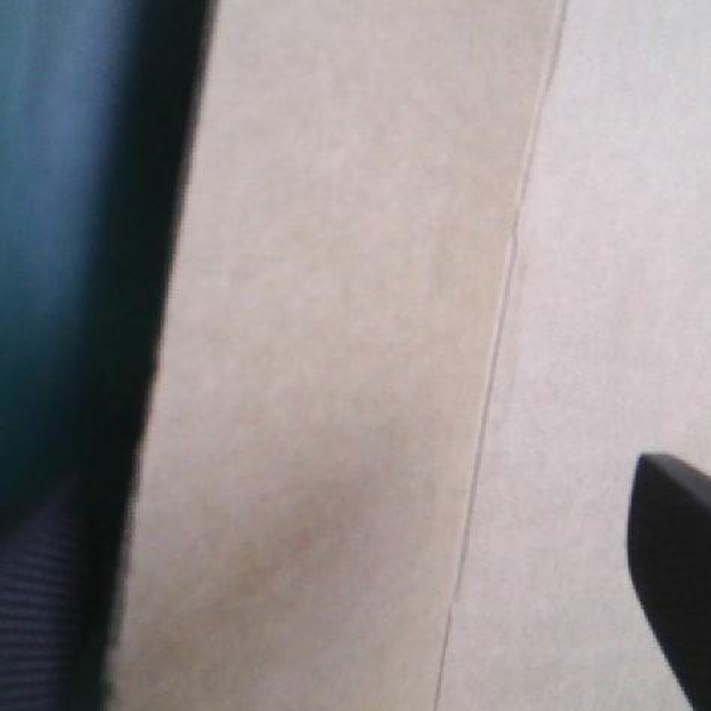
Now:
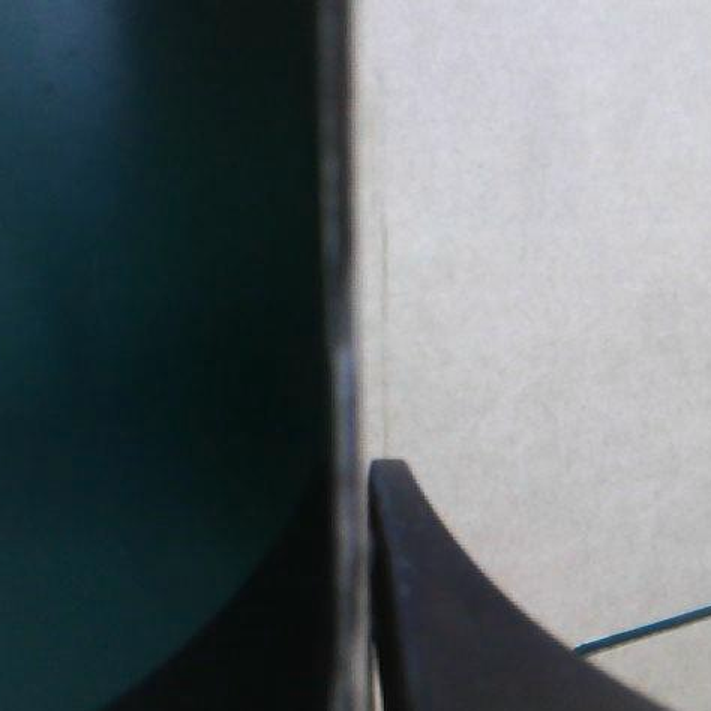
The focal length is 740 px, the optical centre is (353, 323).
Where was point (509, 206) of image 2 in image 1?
[611, 358]
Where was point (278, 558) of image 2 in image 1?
on the gripper
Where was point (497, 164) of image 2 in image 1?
[607, 325]
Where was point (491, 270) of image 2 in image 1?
[593, 406]
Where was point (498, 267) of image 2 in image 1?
[598, 404]
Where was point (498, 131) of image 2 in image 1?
[611, 301]
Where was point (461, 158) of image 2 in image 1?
[585, 317]
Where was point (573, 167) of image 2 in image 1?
[656, 335]
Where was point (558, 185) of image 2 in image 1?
[645, 347]
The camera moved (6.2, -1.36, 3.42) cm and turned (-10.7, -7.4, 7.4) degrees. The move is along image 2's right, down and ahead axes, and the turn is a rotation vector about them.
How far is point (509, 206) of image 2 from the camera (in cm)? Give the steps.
Match in image 1: (611, 358)
Lens distortion: small
Without the rotation = (611, 358) rotated by (10.7, 7.4, -7.4) degrees = (722, 175)
Shift in x = 722 - 509 = 213 px
Pixels from centre = 722 - 353 = 369 px
Depth = (focal length * move right - pixels from centre * move ahead) / shift = (740 * 6.2 - 369 * 3.42) / 213 = (4588 - 1261.98) / 213 = 3326.02 / 213 = 15.6 cm
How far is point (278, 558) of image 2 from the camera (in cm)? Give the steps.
Match in image 1: it moves with the camera, so can't triangulate
Depth: about 8.7 cm
